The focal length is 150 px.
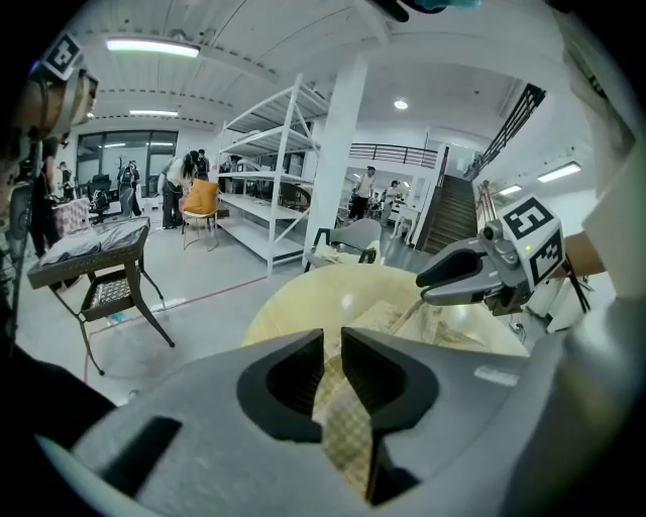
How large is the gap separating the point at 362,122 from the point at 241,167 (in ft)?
22.41

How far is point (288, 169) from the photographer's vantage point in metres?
6.57

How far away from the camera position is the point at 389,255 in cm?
236.3

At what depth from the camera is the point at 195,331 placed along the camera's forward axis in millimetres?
759

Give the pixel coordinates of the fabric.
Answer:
(343, 425)

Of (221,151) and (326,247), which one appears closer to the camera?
(326,247)

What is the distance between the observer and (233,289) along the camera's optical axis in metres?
1.23

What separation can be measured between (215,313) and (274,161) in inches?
264.38

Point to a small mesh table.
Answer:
[95, 268]

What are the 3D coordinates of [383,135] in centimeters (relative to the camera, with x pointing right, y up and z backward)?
(243.4, 542.5, -557.8)

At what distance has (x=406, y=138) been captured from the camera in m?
5.25

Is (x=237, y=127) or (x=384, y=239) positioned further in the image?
(x=384, y=239)

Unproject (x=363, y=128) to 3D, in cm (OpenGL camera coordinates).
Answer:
(163.2, 596.1, -578.6)

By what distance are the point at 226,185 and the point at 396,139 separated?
718.6cm

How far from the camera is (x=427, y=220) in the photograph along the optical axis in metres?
2.53

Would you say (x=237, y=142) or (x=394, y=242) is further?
(x=394, y=242)

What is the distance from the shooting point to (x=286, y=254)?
68.12 inches

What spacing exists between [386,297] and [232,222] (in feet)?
9.90

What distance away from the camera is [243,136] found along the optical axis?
1760mm
